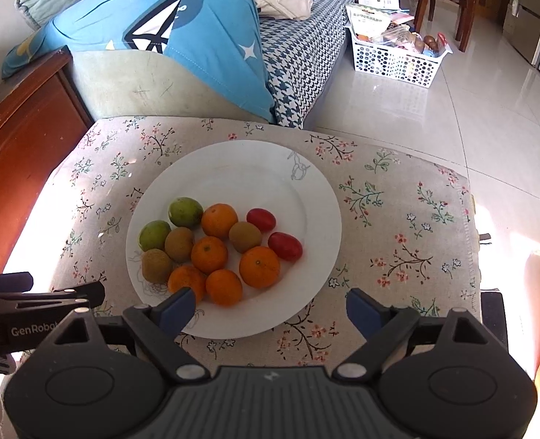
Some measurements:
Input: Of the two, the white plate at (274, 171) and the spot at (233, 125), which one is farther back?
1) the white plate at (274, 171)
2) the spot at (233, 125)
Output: 2)
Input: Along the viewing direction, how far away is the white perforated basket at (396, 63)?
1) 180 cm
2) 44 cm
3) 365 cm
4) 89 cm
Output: 4)
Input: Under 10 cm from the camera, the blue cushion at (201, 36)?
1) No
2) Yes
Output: 1)
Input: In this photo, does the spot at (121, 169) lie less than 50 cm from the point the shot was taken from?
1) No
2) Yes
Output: 2)
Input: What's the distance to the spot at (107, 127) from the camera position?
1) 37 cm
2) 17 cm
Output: 1)
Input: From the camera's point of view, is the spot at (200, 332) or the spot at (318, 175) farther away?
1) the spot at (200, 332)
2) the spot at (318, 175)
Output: 2)
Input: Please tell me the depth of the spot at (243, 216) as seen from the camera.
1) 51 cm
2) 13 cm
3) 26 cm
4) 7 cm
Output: 3)
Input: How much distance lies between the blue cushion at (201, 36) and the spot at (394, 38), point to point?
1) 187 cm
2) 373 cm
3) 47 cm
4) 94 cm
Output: 4)
